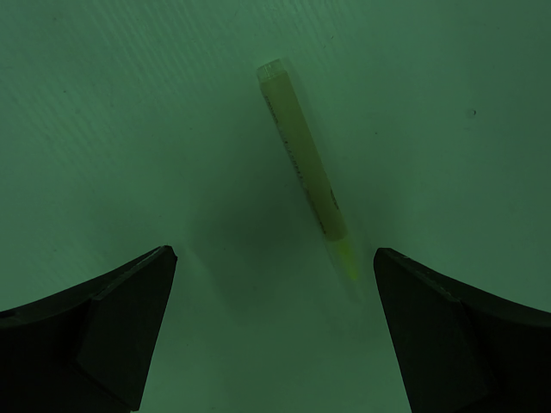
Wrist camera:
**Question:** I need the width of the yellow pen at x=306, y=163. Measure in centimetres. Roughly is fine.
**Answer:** 1 cm.

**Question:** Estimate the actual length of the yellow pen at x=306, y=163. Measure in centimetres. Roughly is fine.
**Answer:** 11 cm.

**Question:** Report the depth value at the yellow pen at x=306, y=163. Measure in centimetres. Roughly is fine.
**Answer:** 15 cm.

